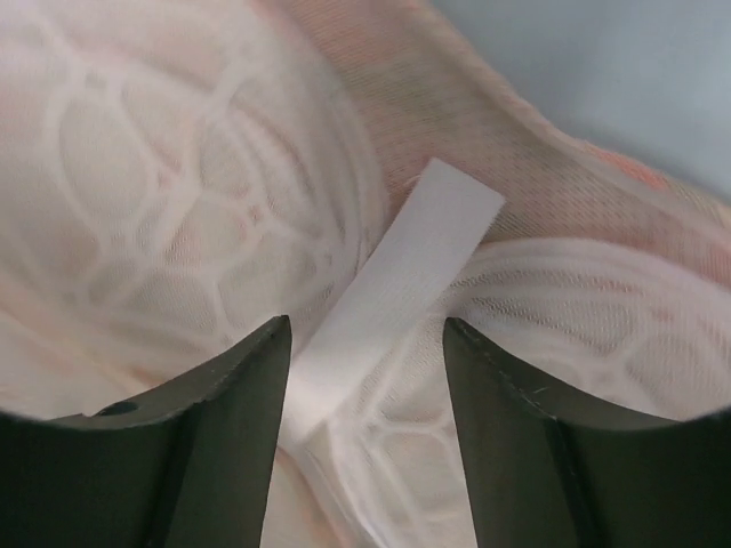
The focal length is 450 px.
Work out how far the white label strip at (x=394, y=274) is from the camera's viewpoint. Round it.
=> 14 cm
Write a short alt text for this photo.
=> Close-up of two black gripper fingers on either side of a white strip on sheer, patterned pinkish fabric.
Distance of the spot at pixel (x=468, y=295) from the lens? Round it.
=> 14 cm
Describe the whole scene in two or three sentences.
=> Two dark gripper fingers reach in from the bottom corners toward a white strip lying on sheer, pinkish fabric. The fabric has white, web-like lines and curved edges, and a plain grey-blue area shows in the top right corner. The view is close up and a little blurry.
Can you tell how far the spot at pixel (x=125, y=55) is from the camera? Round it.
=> 13 cm
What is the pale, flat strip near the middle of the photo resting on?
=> It is resting on sheer, pinkish fabric with a white pattern.
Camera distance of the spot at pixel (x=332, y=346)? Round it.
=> 15 cm
